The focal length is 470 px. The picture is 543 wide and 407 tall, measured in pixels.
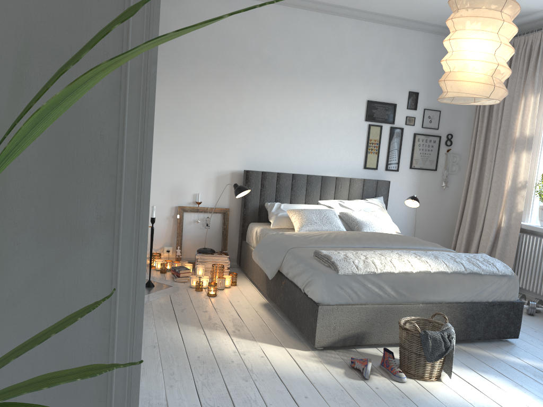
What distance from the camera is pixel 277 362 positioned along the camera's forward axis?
2.82 m

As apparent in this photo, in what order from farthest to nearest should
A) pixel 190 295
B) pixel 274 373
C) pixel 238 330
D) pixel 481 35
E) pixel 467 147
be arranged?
1. pixel 467 147
2. pixel 190 295
3. pixel 238 330
4. pixel 274 373
5. pixel 481 35

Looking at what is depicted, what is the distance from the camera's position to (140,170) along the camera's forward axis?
1.04m

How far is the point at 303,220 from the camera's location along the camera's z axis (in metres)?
4.33

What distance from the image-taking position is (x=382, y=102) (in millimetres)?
5282

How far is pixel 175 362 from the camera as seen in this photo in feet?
8.88

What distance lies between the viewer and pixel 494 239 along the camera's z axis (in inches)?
195

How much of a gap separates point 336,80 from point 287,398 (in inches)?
143

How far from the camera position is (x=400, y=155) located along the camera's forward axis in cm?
545

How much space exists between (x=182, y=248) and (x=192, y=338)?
1.91m

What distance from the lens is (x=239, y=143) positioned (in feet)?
16.0

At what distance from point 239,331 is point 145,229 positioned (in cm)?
234

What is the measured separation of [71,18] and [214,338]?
2.46 meters

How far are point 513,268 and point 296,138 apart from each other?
264 centimetres

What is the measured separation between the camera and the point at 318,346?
3001mm

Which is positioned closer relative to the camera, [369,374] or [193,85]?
[369,374]

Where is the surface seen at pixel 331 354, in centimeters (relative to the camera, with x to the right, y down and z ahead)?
(38, 91, 301)

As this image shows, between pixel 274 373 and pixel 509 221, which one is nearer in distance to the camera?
pixel 274 373

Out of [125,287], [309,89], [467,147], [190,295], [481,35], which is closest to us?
[125,287]

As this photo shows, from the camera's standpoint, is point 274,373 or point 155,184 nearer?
point 274,373

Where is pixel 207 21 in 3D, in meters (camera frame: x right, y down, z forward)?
(-0.07, -0.22, 0.55)

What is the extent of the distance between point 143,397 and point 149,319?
3.52ft

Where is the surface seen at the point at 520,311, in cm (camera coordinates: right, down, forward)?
(183, 73, 346)
